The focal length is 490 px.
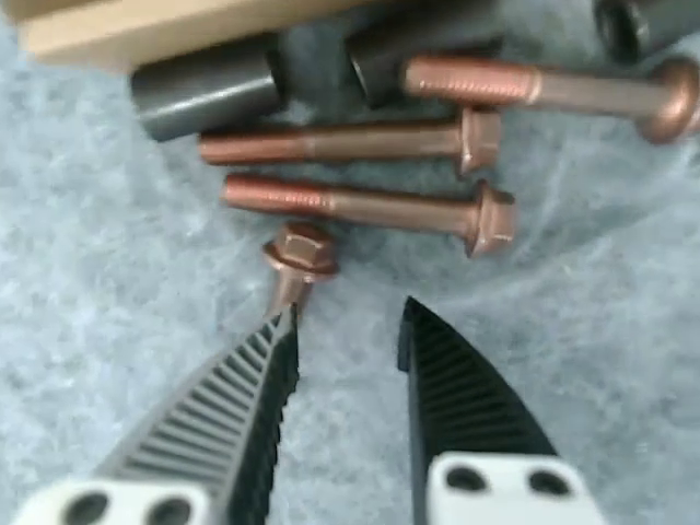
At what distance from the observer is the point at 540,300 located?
138 mm

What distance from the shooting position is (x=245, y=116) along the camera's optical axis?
0.413ft

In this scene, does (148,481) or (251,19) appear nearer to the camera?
(148,481)

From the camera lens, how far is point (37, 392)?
0.161 m

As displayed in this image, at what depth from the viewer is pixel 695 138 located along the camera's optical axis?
0.414 feet

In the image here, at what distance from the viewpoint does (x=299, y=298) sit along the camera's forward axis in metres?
0.139

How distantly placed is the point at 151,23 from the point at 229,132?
3.9 centimetres

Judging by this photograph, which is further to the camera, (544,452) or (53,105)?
(53,105)

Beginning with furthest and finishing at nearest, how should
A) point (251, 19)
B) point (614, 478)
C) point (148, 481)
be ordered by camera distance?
point (614, 478)
point (251, 19)
point (148, 481)

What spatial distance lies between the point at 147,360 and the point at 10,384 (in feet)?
0.159

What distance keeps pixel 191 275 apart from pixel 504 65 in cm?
10.3

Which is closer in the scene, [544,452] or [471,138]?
[544,452]

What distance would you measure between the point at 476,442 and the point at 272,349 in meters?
0.050

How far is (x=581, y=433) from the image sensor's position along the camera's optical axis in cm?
14.7

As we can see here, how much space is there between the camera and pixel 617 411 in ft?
0.474

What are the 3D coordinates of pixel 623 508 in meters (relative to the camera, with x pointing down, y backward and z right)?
(0.074, -0.152, 0.085)

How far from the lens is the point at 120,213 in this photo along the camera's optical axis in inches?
5.75

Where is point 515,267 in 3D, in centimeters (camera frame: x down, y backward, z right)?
(0.0, -13.7, 4.6)

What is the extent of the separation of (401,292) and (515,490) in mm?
74

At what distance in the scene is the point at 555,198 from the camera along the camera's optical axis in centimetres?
13.2

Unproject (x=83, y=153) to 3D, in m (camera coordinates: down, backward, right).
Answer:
(-0.033, -0.143, -0.077)

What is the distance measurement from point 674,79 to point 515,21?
39 millimetres

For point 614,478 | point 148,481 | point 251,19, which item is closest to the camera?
point 148,481
